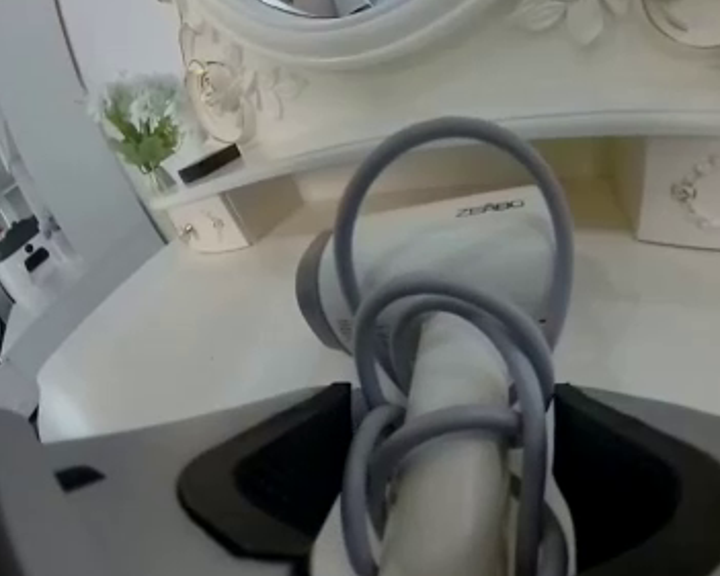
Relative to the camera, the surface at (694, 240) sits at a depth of 111 mm.
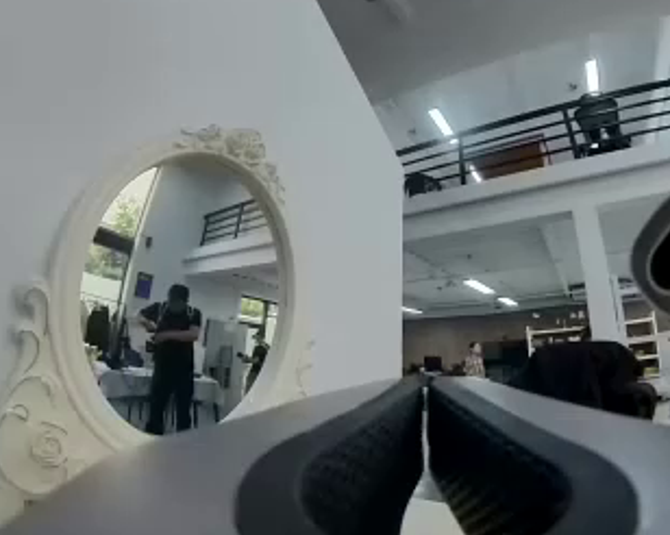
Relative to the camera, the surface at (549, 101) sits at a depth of 4096 mm.
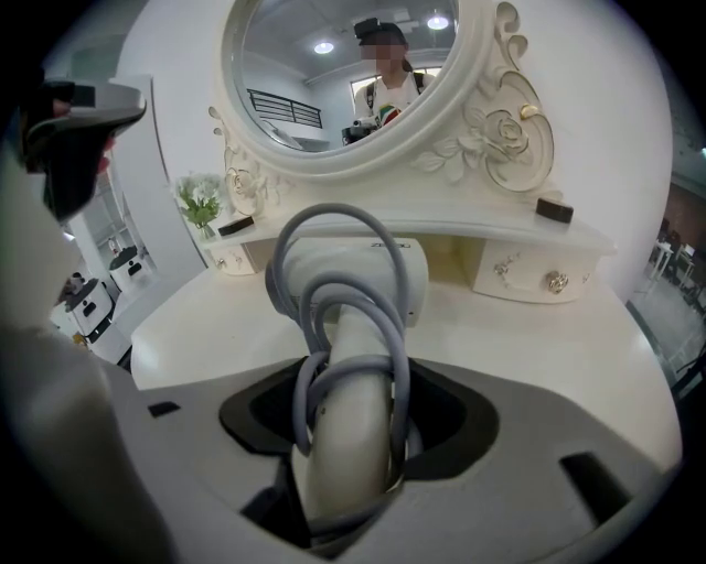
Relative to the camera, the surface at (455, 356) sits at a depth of 124 mm.
